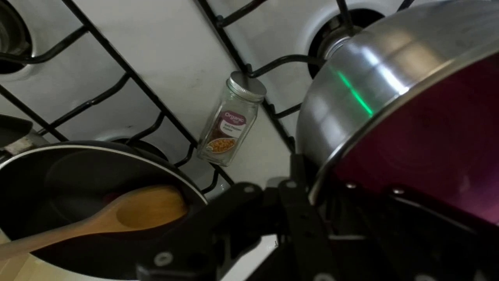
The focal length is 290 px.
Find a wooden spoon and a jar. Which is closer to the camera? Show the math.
Wooden spoon: pixel (151, 206), depth ~ 37.9 cm
Jar: pixel (232, 117), depth ~ 29.9 cm
Compare the depths: 29.9 < 37.9
Closer: jar
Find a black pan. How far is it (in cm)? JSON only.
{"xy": [64, 178], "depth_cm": 37.0}
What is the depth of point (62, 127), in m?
0.373
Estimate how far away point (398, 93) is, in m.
0.104
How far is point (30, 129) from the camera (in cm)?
28.4
